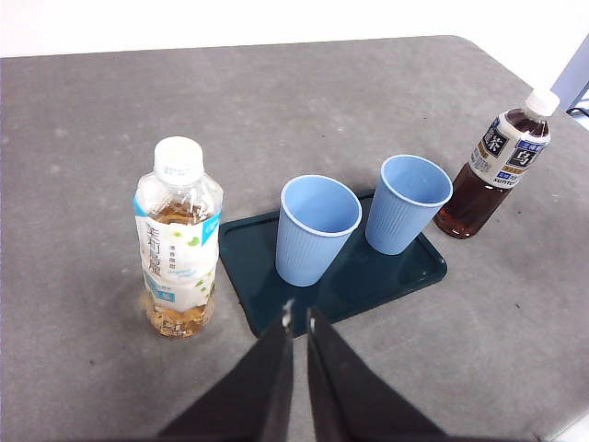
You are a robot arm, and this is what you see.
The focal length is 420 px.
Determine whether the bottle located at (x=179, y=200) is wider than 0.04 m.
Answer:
yes
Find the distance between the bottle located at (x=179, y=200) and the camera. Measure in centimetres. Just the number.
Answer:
27.9
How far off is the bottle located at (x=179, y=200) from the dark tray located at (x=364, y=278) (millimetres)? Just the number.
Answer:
285
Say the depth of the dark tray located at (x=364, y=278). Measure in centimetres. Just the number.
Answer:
50.2
